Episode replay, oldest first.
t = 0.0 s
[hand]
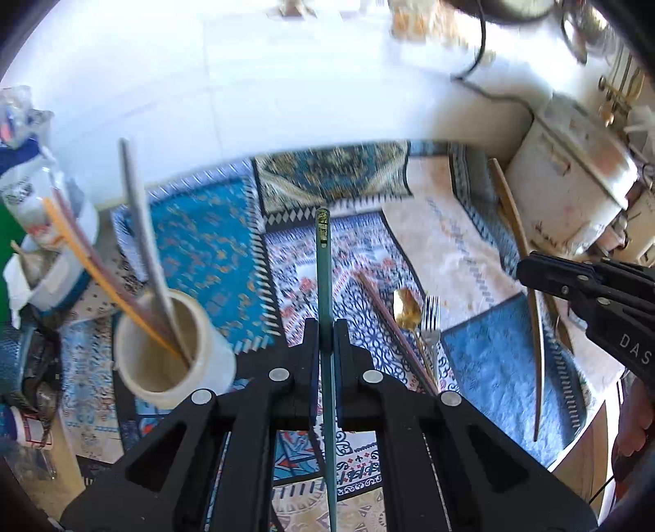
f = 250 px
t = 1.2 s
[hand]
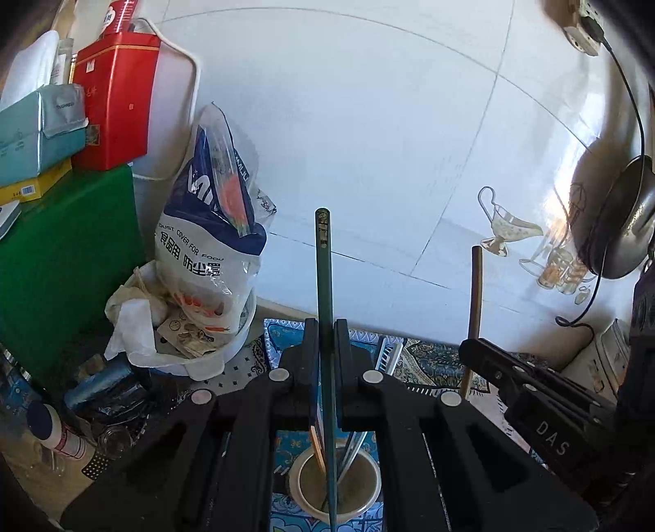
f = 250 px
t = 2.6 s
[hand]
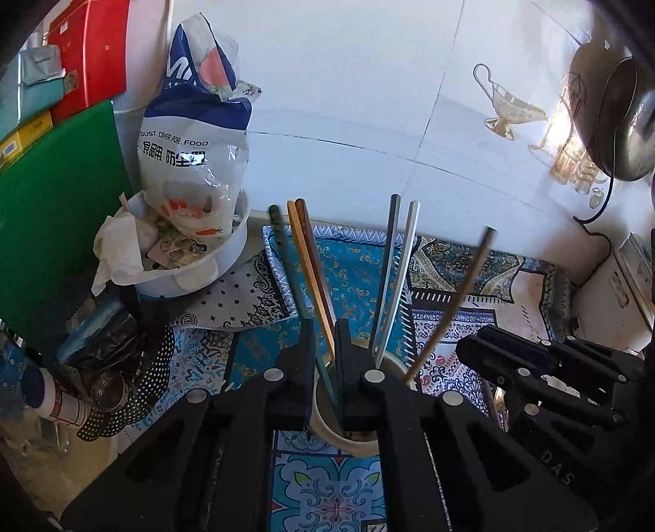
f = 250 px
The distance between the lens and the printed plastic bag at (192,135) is seventeen centimetres.
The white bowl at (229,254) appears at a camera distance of twenty-six centimetres.
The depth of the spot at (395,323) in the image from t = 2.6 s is thirty-three centimetres.
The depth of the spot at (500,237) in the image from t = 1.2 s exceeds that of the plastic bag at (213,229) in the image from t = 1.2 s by eight centimetres.
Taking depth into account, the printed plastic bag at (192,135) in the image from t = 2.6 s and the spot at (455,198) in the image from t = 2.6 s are thirty-three centimetres apart.
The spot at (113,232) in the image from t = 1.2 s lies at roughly twenty-four centimetres from the camera.
